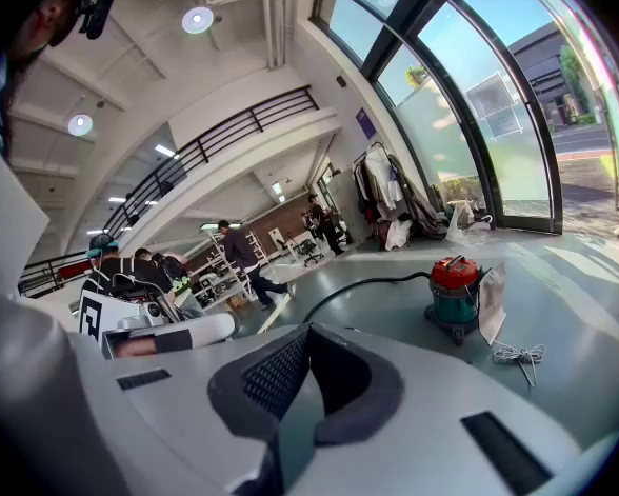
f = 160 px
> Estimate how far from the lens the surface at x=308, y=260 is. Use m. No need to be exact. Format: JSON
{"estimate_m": 4.6}
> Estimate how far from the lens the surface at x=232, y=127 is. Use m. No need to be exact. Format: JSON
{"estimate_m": 2.6}
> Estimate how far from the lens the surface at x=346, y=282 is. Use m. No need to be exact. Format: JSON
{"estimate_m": 2.1}
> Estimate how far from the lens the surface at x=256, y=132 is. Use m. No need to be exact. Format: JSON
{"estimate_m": 2.7}
